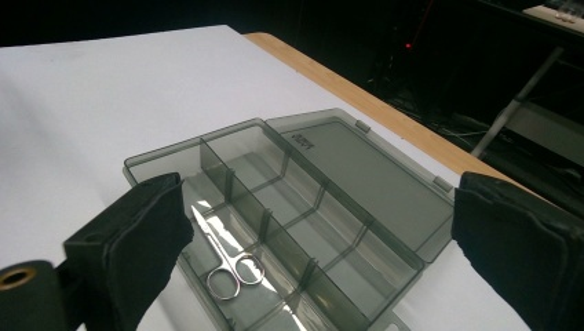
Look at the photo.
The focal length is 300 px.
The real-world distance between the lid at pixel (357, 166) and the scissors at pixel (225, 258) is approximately 17.7 cm.
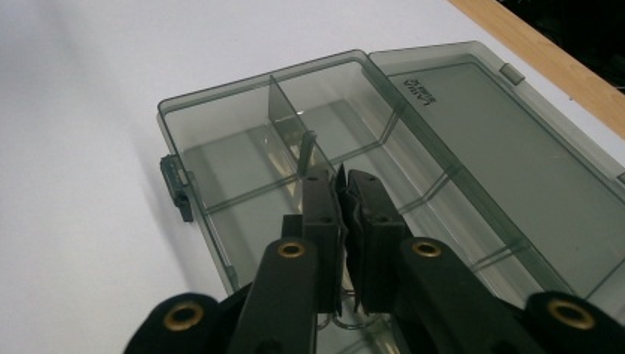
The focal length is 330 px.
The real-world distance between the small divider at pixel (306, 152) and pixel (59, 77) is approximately 17.9 cm.
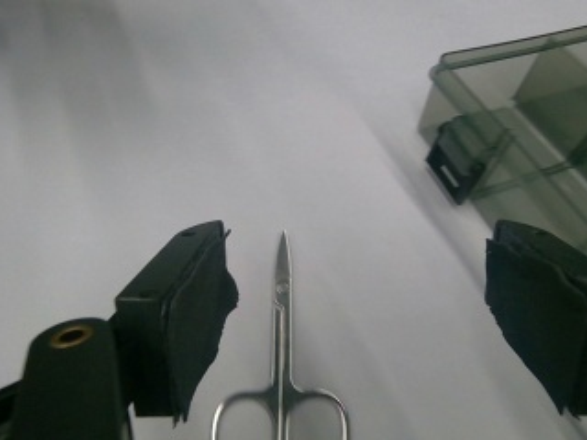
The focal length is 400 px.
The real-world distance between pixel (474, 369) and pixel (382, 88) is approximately 14.9 cm.
